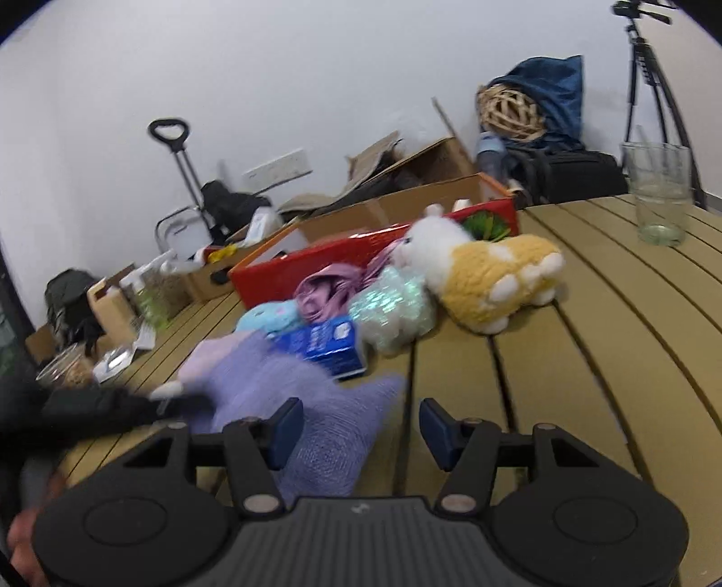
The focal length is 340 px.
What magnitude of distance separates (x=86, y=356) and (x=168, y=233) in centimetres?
67.2

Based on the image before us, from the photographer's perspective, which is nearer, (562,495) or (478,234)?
(562,495)

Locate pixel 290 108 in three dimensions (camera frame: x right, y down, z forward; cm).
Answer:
(-23.7, -72.0, 92.7)

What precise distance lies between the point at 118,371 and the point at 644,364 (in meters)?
0.658

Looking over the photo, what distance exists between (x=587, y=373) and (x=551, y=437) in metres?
0.116

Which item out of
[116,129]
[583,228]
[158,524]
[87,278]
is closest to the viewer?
[158,524]

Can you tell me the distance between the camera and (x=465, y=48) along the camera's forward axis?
735mm

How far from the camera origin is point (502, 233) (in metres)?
0.291

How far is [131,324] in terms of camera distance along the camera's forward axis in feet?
1.875

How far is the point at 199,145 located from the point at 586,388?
1338 millimetres

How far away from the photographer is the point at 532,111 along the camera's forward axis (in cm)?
66.9

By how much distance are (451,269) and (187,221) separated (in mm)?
1284

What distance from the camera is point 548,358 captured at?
0.612ft

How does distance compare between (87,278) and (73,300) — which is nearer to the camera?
(73,300)

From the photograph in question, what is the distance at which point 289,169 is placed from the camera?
104.0 cm

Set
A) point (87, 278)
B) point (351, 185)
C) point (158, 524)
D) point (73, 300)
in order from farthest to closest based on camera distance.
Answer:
point (87, 278), point (73, 300), point (351, 185), point (158, 524)

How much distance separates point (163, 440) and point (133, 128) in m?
1.542

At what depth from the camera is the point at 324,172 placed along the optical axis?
1.032 metres

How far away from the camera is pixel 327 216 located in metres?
0.542

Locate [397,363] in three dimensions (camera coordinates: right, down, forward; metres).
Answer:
(0.025, 0.027, 0.241)

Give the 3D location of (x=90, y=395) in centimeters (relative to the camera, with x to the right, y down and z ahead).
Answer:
(-12.0, 3.0, 10.9)

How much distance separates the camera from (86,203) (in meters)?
1.165

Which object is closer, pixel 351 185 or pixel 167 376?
pixel 167 376
